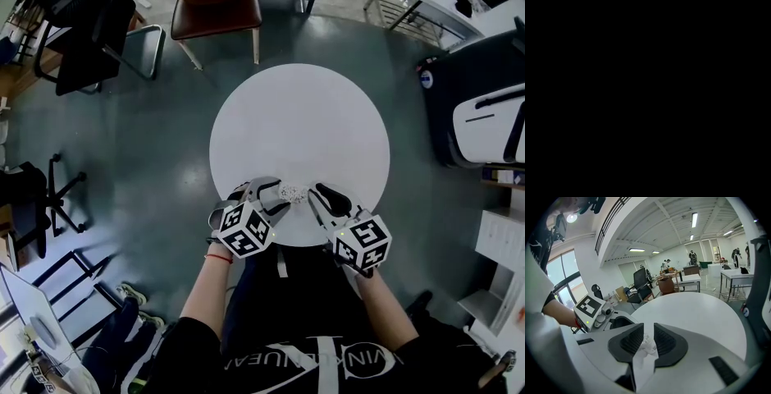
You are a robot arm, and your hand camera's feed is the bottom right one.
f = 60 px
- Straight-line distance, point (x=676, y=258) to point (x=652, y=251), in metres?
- Approximately 2.336 m
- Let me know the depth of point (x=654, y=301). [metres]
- Approximately 0.405 m
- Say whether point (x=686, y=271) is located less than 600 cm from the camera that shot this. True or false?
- True
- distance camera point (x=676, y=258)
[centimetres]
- Approximately 444.6 cm
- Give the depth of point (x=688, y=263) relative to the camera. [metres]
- Approximately 4.158 m
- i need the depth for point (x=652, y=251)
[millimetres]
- Approximately 4452 mm
